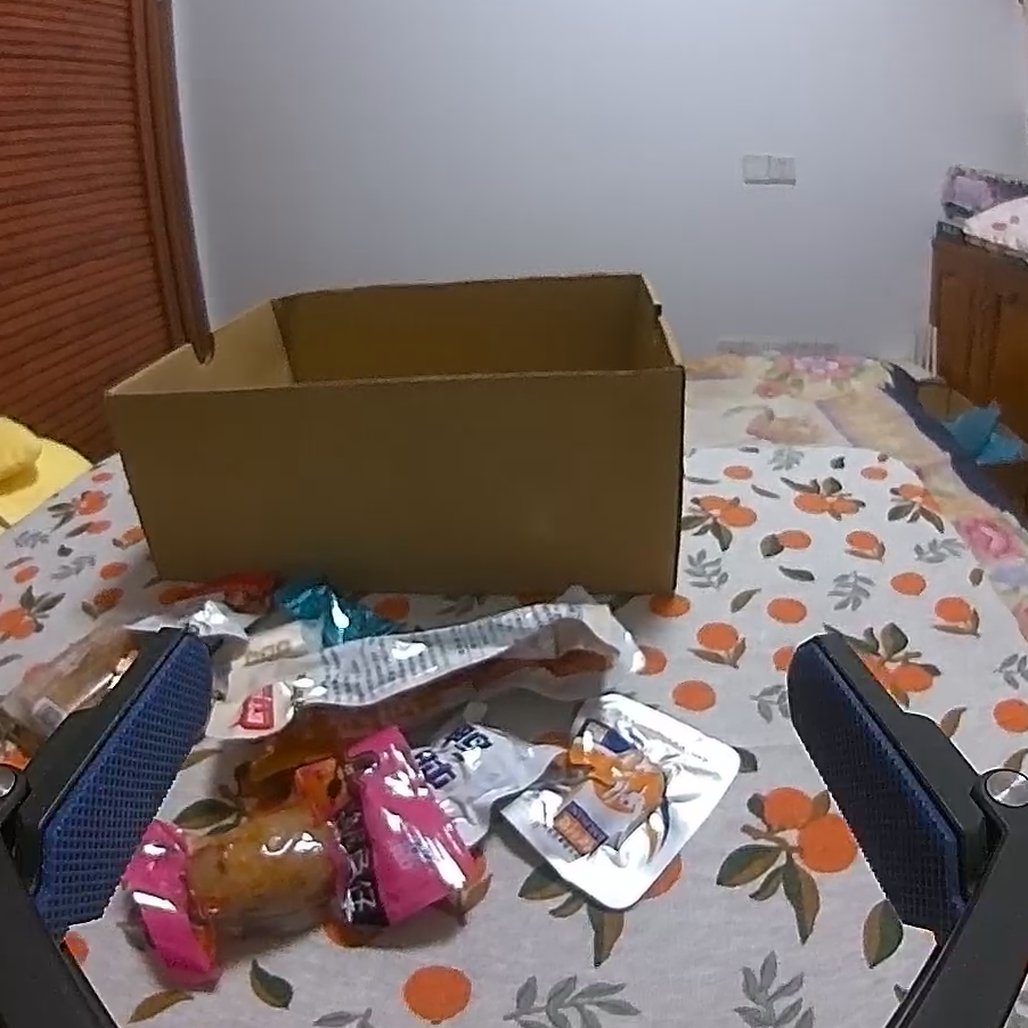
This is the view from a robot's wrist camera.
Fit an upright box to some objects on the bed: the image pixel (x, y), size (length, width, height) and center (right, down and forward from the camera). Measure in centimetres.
pink snack package: [399, 853], [6.2, 4.3, 3.0], [-4.3, 11.4, 22.0] cm
white snack packet: [634, 783], [8.0, 5.9, 1.8], [4.0, 10.1, 24.3] cm
white snack packet: [565, 647], [17.6, 5.1, 4.8], [-3.7, 7.2, 27.5] cm

